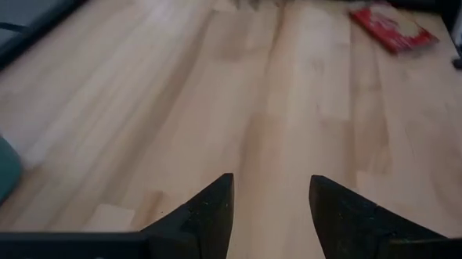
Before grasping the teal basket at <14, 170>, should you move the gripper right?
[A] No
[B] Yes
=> [A] No
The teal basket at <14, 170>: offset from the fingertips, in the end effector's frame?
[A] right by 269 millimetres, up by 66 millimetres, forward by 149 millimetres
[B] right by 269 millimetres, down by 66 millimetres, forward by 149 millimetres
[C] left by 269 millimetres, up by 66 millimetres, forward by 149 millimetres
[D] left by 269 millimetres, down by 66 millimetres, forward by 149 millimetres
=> [D] left by 269 millimetres, down by 66 millimetres, forward by 149 millimetres
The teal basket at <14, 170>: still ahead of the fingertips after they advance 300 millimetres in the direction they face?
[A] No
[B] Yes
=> [A] No
